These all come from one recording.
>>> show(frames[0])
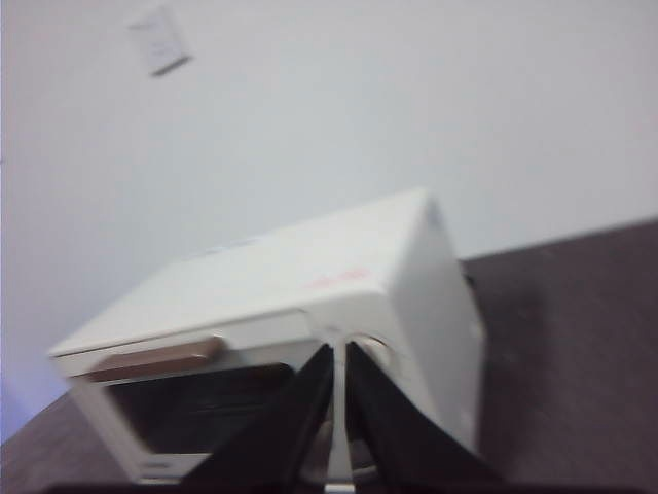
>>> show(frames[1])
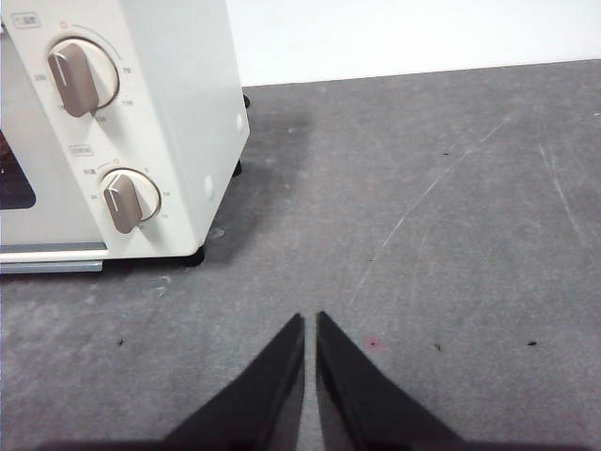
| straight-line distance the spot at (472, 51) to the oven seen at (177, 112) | 55 centimetres |
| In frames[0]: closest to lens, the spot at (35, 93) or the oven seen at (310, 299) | the oven seen at (310, 299) |
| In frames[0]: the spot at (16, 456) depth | 73 centimetres |
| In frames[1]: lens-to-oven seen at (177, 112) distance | 26 centimetres |
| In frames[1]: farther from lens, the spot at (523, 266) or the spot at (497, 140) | the spot at (497, 140) |
